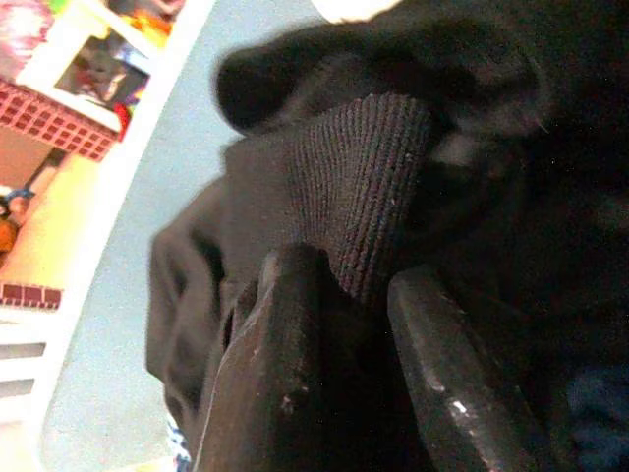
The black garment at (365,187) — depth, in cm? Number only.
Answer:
9.1
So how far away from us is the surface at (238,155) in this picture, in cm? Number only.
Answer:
13.3
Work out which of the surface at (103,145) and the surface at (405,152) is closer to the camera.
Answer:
surface at (405,152)
